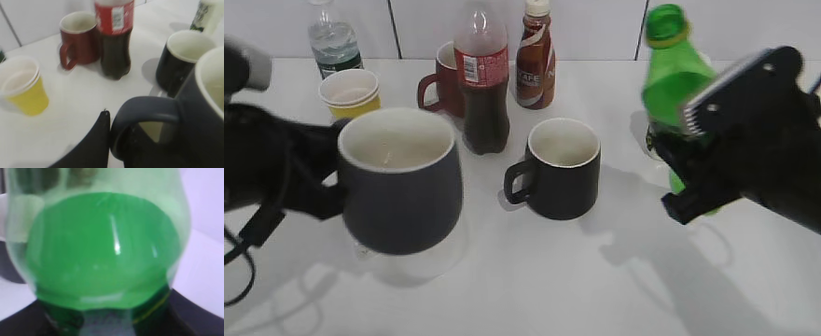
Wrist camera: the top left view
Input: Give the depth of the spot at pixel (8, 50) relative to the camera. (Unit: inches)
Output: about 17.0in
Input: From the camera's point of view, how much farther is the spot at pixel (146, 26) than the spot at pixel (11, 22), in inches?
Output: about 3.1in
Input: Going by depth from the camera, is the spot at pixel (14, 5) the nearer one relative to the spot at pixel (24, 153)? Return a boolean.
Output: false
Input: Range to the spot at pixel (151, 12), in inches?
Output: about 20.7in
